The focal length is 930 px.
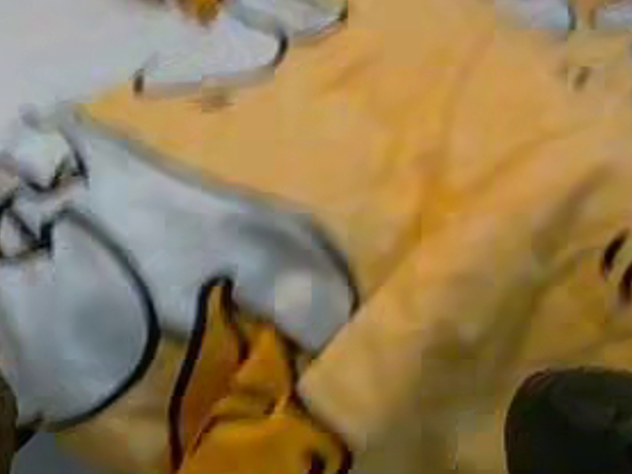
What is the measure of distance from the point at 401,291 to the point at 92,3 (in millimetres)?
437

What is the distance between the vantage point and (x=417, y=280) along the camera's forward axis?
435 millimetres

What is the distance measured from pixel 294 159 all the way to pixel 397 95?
80 millimetres

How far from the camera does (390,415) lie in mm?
419

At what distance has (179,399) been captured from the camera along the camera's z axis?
43.2 cm

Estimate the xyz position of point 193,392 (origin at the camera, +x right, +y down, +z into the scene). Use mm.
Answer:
(-58, 73, 432)

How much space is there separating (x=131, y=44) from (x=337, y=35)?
6.09 inches

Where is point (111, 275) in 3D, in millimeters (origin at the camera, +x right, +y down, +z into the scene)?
(-97, 19, 434)

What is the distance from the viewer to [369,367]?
0.419 m

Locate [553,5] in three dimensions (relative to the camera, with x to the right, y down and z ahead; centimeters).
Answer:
(20.8, -20.5, 88.8)

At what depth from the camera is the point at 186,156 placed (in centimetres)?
49.7

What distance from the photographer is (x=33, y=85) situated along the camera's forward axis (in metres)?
0.583

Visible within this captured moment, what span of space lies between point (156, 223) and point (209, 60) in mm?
194

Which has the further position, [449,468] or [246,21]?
[246,21]

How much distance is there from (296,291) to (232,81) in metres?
0.191

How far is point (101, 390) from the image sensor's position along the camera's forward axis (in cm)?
42.9

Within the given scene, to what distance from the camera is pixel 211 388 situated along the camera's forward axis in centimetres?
43.1

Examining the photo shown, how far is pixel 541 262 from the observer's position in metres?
0.444

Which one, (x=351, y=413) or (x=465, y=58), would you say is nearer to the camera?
(x=351, y=413)

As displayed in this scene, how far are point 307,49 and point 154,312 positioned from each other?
9.57 inches
